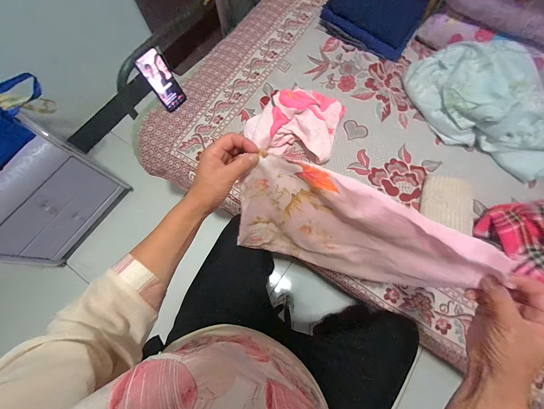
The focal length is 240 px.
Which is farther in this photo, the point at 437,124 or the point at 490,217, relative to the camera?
the point at 437,124

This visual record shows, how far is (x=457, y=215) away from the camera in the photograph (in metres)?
0.58

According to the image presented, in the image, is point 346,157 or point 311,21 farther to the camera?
point 311,21

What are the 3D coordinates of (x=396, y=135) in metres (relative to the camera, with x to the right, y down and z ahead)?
(0.368, -0.203, 0.698)

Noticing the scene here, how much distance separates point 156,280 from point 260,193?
0.659 ft

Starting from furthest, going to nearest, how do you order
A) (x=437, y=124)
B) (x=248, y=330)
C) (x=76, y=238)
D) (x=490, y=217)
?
(x=76, y=238) > (x=437, y=124) > (x=490, y=217) > (x=248, y=330)

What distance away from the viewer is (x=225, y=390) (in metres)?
0.23

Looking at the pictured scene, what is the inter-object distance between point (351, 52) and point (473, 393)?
0.92 meters

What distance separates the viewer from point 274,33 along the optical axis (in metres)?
0.84

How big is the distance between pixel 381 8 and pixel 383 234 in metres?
0.81

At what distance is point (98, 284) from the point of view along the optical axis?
0.29 m

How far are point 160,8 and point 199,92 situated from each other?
0.22m

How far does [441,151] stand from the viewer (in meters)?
0.68

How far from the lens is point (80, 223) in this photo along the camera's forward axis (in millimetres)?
1023

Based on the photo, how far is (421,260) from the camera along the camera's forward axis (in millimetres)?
351

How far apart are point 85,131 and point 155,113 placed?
77.9cm

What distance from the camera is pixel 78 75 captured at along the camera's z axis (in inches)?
40.38

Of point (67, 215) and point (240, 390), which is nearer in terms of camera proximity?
point (240, 390)

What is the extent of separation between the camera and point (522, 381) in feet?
0.83

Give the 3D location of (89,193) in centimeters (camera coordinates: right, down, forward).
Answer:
(-75.9, -4.7, 98.4)

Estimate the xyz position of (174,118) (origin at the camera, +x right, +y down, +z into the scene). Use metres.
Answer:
(-0.306, -0.269, 0.738)

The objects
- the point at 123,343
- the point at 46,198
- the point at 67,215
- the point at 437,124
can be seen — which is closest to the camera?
the point at 123,343

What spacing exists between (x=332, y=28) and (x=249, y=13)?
0.32m
